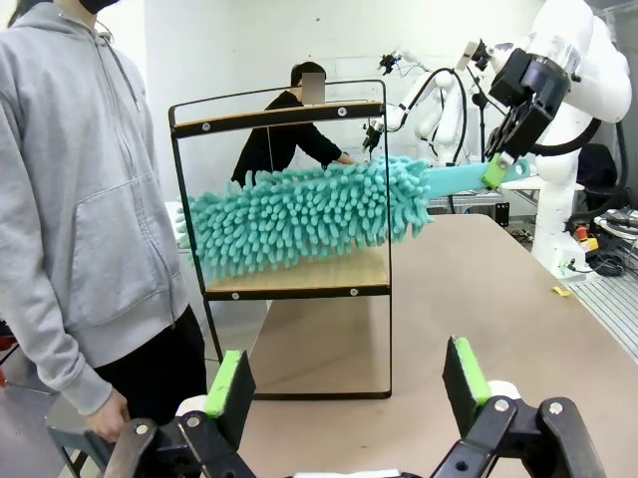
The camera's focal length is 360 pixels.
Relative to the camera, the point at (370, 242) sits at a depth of 36.9 cm.
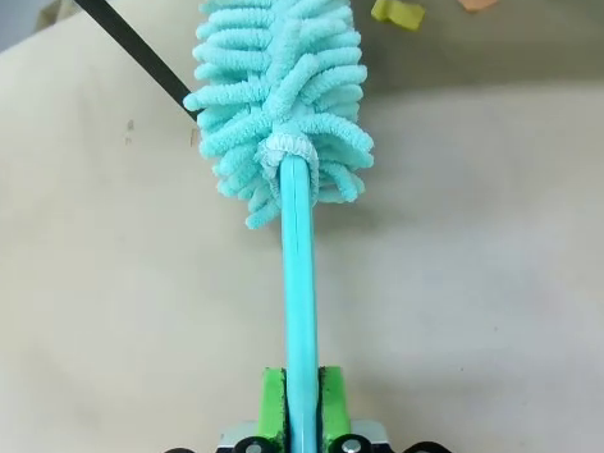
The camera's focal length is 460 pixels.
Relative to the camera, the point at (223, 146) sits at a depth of 15.7 cm.
